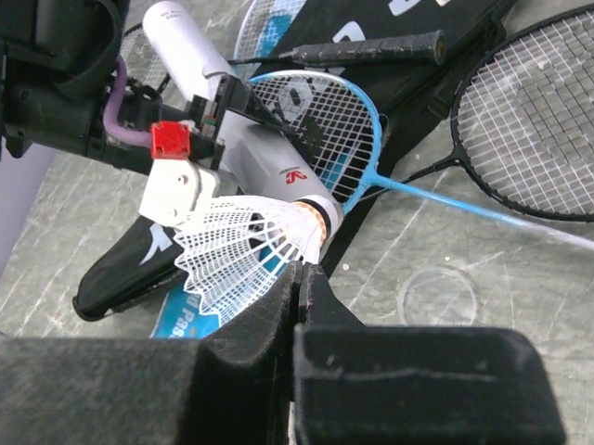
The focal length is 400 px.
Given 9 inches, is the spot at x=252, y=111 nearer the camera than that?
no
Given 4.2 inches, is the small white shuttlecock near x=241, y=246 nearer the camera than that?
no
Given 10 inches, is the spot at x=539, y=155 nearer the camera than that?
no
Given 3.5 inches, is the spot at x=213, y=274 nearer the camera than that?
no
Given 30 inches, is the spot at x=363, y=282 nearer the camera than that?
yes
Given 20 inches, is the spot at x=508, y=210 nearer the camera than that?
yes
